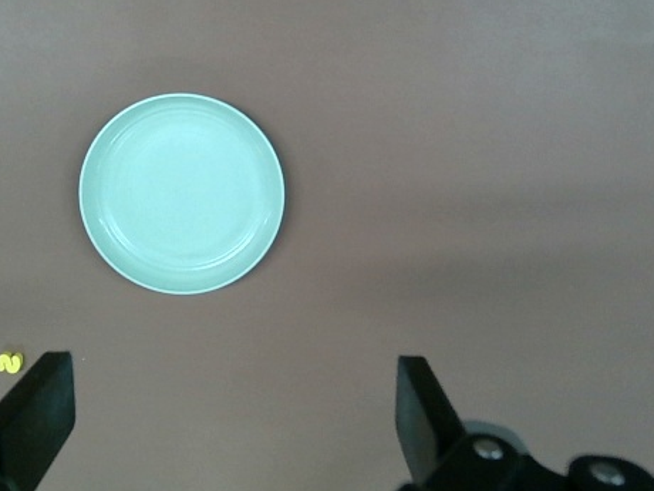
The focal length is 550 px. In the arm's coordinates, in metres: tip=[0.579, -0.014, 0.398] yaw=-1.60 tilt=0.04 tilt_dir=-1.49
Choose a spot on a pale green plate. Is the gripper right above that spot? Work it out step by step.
Pale green plate: at (184, 195)
Where the gripper would land: (247, 183)
Offset right in the picture ≈ -0.064 m
Offset up in the picture ≈ -0.011 m
Picture right, in the arm's axes = (cos(yaw), sin(yaw)) = (cos(-1.60), sin(-1.60)) = (-0.029, -1.000)
Picture up, in the arm's axes = (-sin(yaw), cos(yaw)) = (1.000, -0.029)
Move = offset right * picture right + offset up * picture up = -0.064 * (-0.029, -1.000) + (-0.011) * (1.000, -0.029) = (-0.009, 0.064) m
Goal = tip + move = (0.579, -0.014) + (-0.009, 0.064) = (0.570, 0.050) m
Length of the move = sqrt((-0.009)^2 + 0.064^2) = 0.065 m
Lined up (within 0.02 m)? 0.065 >= 0.02, so no
